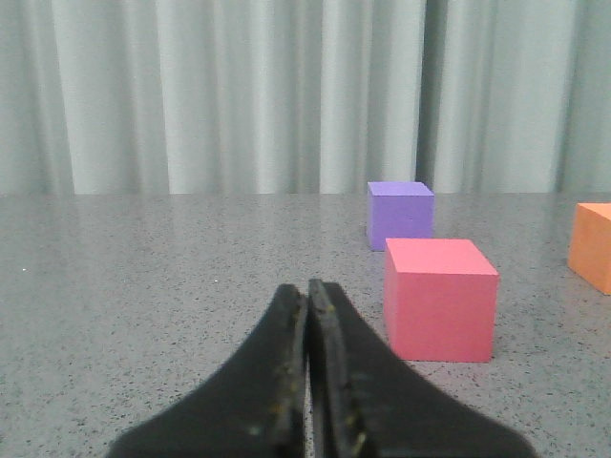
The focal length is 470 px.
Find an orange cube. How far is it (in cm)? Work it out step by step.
Pixel: (590, 242)
Edge pixels: (589, 203), (589, 281)
Size in the image = 281 - 203 = 78 px
True size: about 6.8 cm
Depth = focal length * true size / size in the image = 470 * 6.8 / 78 = 41.0 cm
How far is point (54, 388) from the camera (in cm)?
27.4
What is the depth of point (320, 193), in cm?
73.6
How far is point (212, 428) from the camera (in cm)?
5.9
